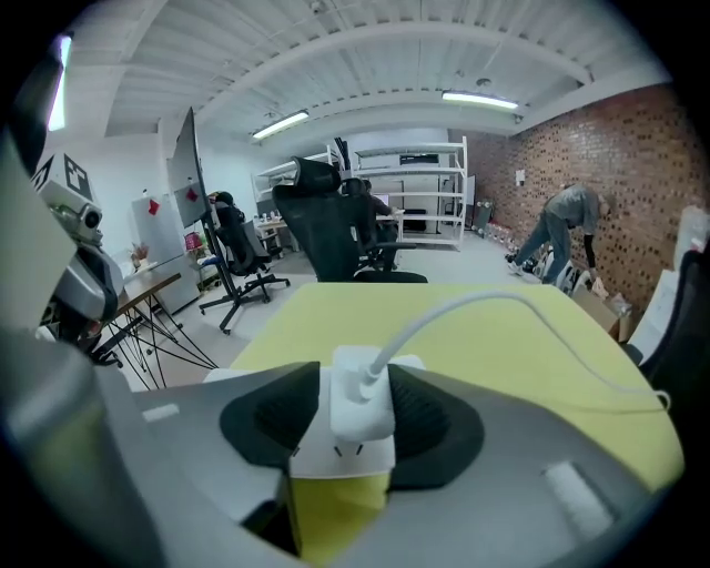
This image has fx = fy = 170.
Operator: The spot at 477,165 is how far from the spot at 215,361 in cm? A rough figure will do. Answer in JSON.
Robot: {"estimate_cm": 699}
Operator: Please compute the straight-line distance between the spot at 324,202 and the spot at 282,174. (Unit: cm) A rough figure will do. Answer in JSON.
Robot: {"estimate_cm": 398}
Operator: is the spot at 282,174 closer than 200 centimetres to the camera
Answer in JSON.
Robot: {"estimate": false}
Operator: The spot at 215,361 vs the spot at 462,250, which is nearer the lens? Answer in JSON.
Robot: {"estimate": "spot at 215,361"}
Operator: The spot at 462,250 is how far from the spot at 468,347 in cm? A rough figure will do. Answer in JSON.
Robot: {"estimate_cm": 344}
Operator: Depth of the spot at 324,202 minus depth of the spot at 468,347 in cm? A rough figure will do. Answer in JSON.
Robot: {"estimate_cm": 62}
